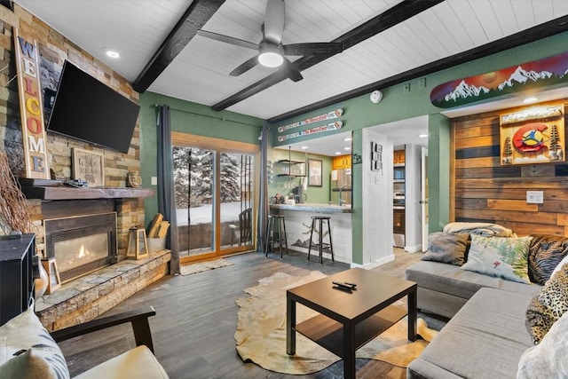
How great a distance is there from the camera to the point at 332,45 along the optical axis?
241 cm

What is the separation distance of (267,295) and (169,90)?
3340 mm

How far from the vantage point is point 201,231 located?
15.7 feet

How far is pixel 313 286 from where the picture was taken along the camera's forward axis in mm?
2129

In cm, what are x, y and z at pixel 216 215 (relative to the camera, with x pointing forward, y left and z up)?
(484, 127, -48)

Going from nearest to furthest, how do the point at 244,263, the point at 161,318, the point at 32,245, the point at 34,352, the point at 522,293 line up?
the point at 34,352, the point at 32,245, the point at 522,293, the point at 161,318, the point at 244,263

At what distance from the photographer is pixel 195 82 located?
12.2 feet

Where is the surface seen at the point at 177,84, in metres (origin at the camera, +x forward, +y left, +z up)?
(3.81, 1.56, 1.54)

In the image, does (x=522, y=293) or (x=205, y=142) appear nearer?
(x=522, y=293)

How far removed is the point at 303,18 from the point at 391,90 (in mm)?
1916

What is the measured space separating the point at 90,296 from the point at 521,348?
332 cm

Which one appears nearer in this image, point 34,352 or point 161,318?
point 34,352

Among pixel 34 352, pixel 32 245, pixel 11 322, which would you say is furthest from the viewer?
pixel 32 245

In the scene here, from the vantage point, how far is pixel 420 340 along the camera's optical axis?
7.04 ft

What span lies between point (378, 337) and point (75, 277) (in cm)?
313

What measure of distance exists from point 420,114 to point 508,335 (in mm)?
2681

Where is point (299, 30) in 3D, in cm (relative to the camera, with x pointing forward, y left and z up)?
(254, -15, 155)

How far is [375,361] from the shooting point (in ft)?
6.22

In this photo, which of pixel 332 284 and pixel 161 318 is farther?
pixel 161 318

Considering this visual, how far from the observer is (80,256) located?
2949mm

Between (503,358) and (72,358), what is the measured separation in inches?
109

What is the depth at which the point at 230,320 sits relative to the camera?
2.53 meters

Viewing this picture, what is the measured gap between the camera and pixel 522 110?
9.35 ft
